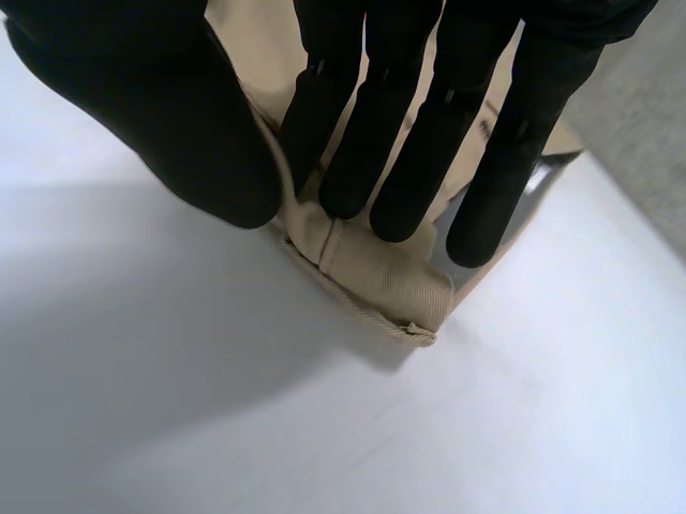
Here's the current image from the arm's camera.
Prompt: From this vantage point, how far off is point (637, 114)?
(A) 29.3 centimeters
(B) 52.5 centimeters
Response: B

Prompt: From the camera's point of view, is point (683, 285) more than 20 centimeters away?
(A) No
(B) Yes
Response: B

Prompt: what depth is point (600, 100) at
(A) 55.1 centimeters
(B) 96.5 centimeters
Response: A

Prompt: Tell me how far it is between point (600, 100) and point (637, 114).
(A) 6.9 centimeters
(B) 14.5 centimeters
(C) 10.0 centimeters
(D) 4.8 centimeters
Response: D

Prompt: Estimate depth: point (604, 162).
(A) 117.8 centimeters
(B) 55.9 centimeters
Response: B

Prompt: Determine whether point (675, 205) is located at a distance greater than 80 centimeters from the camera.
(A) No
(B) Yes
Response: A

